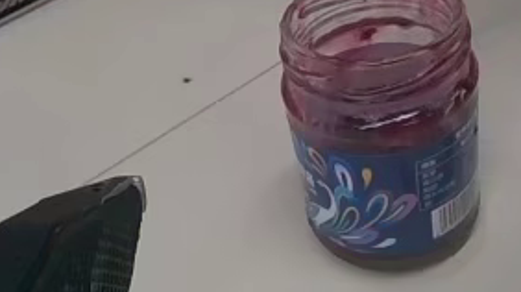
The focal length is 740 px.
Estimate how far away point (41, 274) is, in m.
0.071
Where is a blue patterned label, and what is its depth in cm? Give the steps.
Pixel: (390, 204)
Edge pixels: (308, 200), (475, 181)
Apparent size = √((475 - 308)² + (200 - 181)²) = 168 px
Actual size ≈ 5.2 cm
Depth = focal length · actual size / apparent size = 740 · 5.2 / 168 = 22.9 cm
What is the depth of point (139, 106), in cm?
33.5
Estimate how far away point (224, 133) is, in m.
0.310
